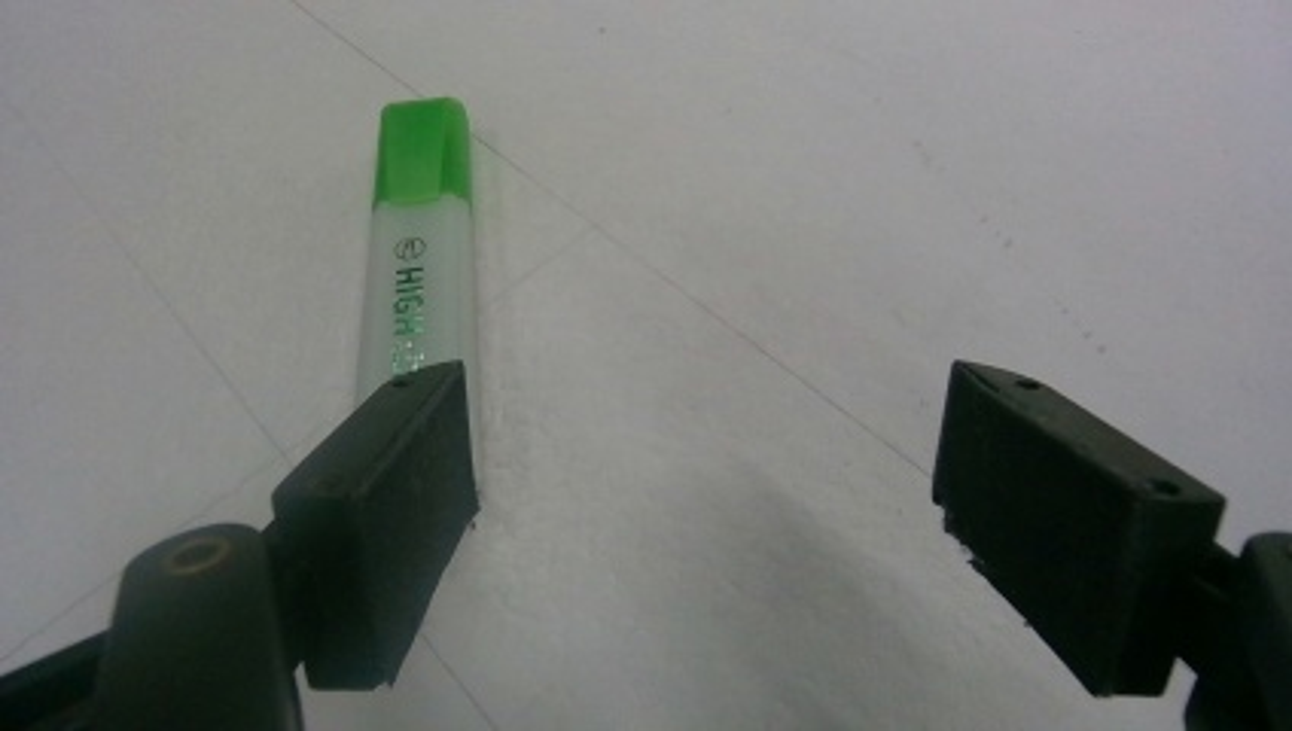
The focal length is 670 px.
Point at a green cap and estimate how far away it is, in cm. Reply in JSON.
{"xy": [425, 147], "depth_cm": 17.3}
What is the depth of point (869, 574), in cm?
13.2
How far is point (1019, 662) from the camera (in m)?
0.124
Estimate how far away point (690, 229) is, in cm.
17.8
